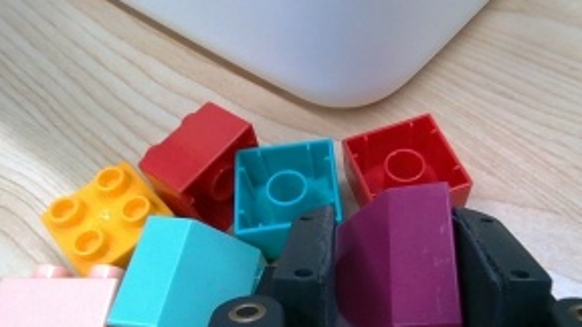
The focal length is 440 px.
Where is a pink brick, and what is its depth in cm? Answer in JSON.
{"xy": [55, 315], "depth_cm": 10.8}
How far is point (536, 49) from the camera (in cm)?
19.5
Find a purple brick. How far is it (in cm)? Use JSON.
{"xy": [401, 259], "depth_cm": 8.4}
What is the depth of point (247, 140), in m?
0.14
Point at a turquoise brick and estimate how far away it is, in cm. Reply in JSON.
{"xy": [287, 192], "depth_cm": 14.2}
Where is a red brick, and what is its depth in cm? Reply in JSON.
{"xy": [407, 164], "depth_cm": 14.5}
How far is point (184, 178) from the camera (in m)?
0.13
